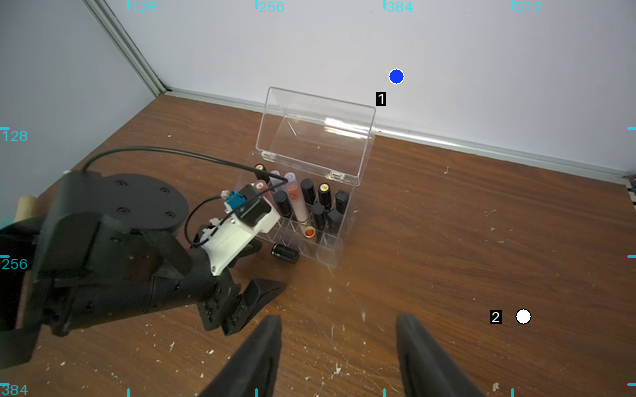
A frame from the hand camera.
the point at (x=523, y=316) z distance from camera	0.31 meters
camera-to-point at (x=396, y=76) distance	0.42 meters
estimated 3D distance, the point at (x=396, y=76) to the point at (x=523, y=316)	0.42 meters
